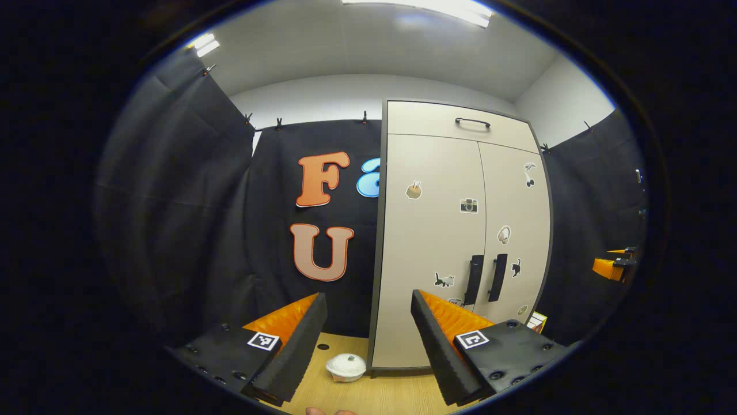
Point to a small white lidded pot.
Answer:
[346,367]

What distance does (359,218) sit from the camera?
2.755 ft

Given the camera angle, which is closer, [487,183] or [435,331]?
[435,331]

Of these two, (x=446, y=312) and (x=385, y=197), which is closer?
(x=446, y=312)

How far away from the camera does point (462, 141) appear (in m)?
0.450

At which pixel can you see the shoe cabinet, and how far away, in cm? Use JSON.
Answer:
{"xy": [455, 241], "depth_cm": 41.2}

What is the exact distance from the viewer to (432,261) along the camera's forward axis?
16.26 inches

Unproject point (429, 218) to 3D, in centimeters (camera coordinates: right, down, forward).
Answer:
(14.7, 2.5, 42.8)

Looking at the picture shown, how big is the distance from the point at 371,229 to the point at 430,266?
441 mm

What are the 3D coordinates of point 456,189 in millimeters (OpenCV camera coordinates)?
(224, -58, 431)

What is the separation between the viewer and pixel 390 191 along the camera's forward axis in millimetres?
448

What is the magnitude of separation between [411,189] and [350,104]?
1.244 metres

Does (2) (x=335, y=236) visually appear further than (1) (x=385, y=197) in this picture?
Yes

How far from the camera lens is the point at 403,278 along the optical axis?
415 millimetres

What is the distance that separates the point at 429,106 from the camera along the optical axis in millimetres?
493

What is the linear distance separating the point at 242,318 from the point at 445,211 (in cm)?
101.2

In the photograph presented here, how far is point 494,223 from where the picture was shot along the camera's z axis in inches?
16.00

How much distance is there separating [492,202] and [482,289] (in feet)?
0.880

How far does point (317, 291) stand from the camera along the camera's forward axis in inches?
32.41
